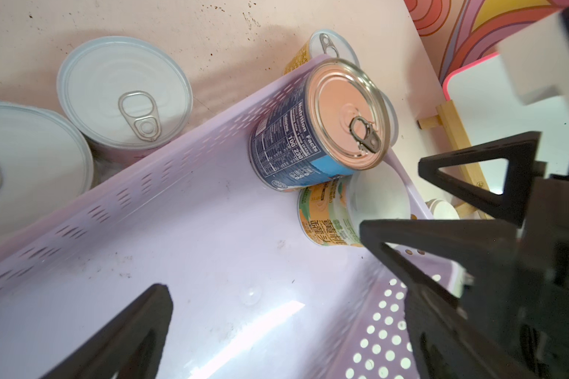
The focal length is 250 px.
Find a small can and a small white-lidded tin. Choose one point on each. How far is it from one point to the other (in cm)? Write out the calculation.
Small can: at (321, 137), depth ≈ 17.2 cm
Small white-lidded tin: at (124, 92), depth ≈ 16.2 cm
Gap in the image plane ≈ 13.3 cm
Depth gap = 17.2 − 16.2 = 1.0 cm
Total distance = √(gap in the image plane² + depth gap²) = √(13.3² + 1.0²) = 13.3 cm
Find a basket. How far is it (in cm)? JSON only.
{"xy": [277, 300], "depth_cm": 23.8}
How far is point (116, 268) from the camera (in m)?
0.182
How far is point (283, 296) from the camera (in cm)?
24.2
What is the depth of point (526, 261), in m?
0.100
